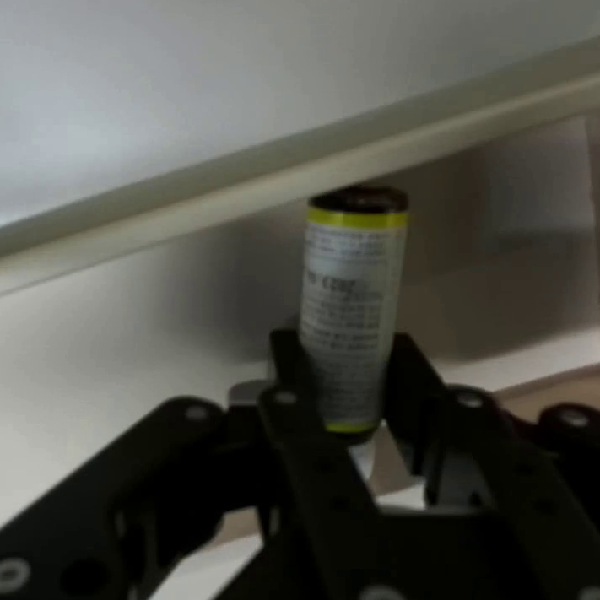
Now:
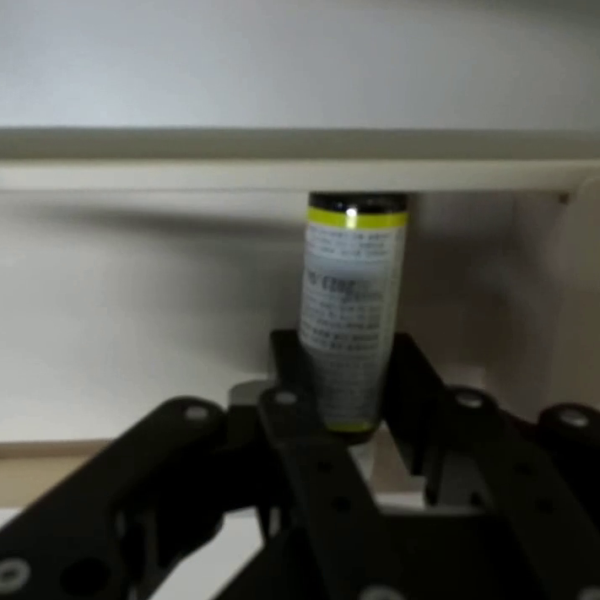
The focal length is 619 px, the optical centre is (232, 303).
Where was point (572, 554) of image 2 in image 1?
on the gripper
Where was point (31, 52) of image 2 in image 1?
[93, 123]
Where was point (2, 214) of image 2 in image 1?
[105, 281]
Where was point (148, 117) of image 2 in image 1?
[215, 149]
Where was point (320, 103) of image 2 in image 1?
[375, 84]
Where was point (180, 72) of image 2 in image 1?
[234, 97]
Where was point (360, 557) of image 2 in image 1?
on the gripper
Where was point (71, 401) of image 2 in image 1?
hidden
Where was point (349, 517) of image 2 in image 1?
on the gripper
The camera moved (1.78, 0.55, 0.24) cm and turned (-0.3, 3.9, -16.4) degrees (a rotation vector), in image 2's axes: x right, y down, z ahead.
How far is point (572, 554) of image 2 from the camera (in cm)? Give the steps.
In image 1: it moves with the camera, so can't triangulate
Depth by eye: about 7.7 cm
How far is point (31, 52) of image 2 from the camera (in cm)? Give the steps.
In image 1: (93, 123)
Lens distortion: small
With the camera's turn undone = (93, 123) rotated by (0.3, -3.9, 16.4) degrees = (107, 78)
Disparity in x = 107 - 31 = 76 px
Pixels from centre = 107 - 232 = -125 px
Depth = (focal length * move right - pixels from centre * move ahead) / disparity = (619 * 1.78 - (-125) * 0.24) / 76 = (1101.82 - (-30)) / 76 = 1131.82 / 76 = 14.9 cm
